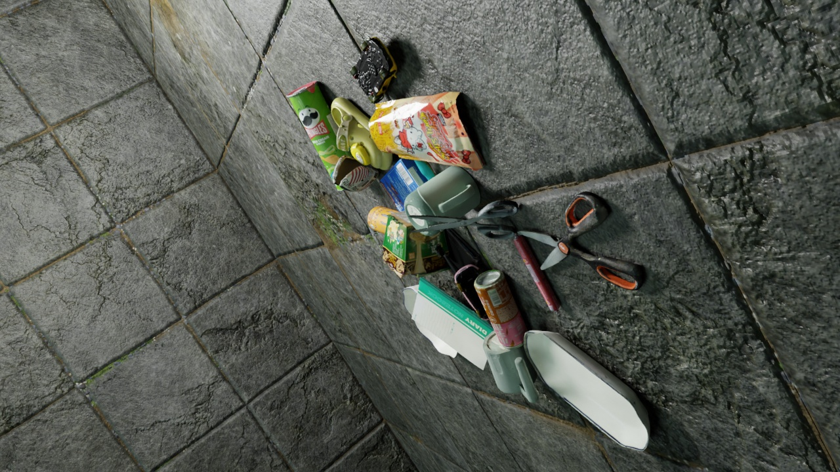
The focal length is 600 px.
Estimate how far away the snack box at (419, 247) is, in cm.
117.9
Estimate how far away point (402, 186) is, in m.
1.166
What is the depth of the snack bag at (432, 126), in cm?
96.8
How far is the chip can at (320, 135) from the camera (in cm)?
130.9
